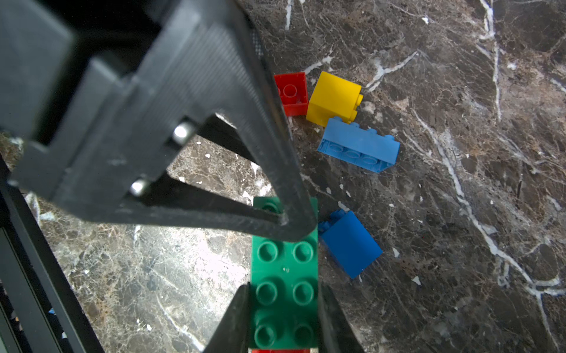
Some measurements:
Q1. How far to go forward till I'm level with the yellow brick at [337, 97] (mm)? Tell me briefly.
A1. 127 mm from the fingertips.

Q2. how much to nudge the hand left or right for the blue brick at [368, 150]
Measure in mm. Tell me briefly.
A2. Close to 74 mm right.

Q3. For the tool to point directly at the blue brick at [368, 150], does it move up or down in the camera picture? Tell me briefly.
A3. Up from the camera's view.

Q4. camera image wise should i go up or down to be aiming at the yellow brick at [337, 97]
Tell me briefly.
A4. Looks like up.

Q5. How far ahead of your fingertips is the blue brick at [368, 150], counting only the way the gripper faces (mm)? Tell me briefly.
A5. Close to 100 mm.

Q6. what sideways move puts the gripper in line with the yellow brick at [337, 97] (mm)? Tell me briefly.
A6. Roughly 49 mm right.

